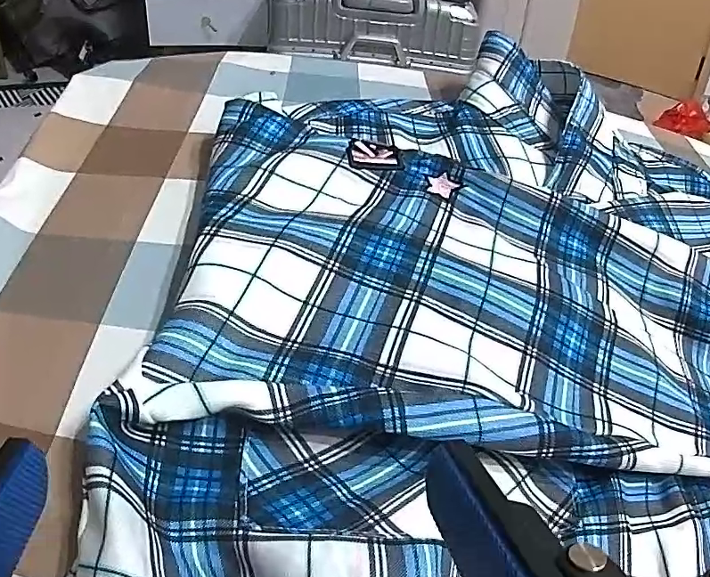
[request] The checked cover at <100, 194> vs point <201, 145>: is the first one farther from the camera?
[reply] No.
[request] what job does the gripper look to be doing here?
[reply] probably folding a shirt
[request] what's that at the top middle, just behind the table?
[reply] a silver suitcase
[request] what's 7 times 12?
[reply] 7 times 12 is 84.
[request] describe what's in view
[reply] A blue, white and black plaid shirt with two small patches lies partly folded on a checked tablecloth, with gripper jaws at the bottom edge and a silver suitcase behind the table.
